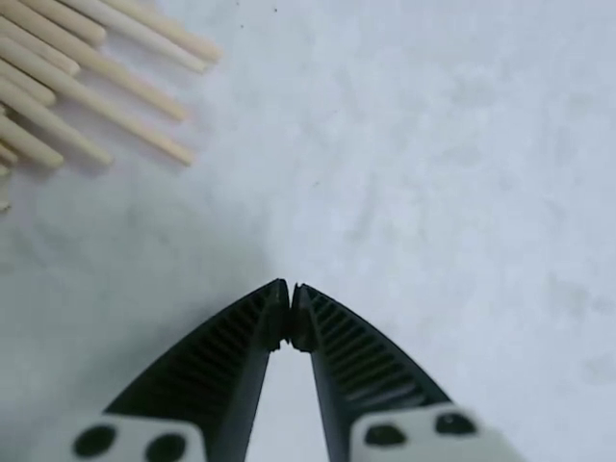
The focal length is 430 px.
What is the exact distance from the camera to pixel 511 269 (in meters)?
0.16

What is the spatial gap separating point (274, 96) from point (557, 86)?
4.41 inches

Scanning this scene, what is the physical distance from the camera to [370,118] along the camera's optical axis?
15.2 cm

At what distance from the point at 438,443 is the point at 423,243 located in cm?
9.0

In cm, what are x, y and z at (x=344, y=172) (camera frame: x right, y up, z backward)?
(0.9, 2.0, -14.9)

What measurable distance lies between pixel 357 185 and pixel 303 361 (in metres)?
0.06

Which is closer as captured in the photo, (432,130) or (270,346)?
(270,346)

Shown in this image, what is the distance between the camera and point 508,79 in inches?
6.54

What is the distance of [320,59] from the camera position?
0.491 ft

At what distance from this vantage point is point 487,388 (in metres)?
0.15

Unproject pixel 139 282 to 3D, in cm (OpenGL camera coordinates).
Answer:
(-5.4, -1.5, -13.2)

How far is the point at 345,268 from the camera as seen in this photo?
0.15 metres

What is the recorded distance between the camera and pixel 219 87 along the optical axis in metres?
0.14

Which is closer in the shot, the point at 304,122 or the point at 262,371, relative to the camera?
the point at 262,371

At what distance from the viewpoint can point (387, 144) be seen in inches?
6.02

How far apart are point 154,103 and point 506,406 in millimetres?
157

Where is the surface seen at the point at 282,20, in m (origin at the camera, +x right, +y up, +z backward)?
(-0.012, 0.071, -0.147)

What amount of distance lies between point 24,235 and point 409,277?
12.0 cm

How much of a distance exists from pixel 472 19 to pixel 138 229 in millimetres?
142

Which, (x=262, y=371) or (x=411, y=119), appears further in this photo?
(x=411, y=119)

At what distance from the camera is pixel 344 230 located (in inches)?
5.80
